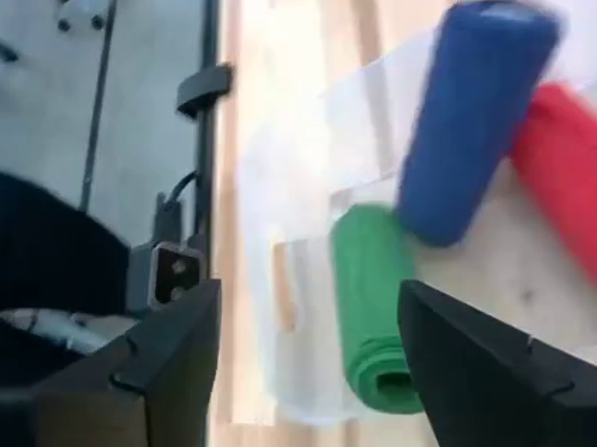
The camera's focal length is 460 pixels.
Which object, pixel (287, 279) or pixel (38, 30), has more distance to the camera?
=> pixel (38, 30)
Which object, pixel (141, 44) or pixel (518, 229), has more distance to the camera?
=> pixel (141, 44)
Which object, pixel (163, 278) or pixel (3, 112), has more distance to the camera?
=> pixel (3, 112)
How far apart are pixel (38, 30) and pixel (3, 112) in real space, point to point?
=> 21.7 in
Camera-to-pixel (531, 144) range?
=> 7.6 in
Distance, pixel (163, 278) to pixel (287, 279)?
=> 3.1 in
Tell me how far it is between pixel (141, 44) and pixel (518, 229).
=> 83.2 in
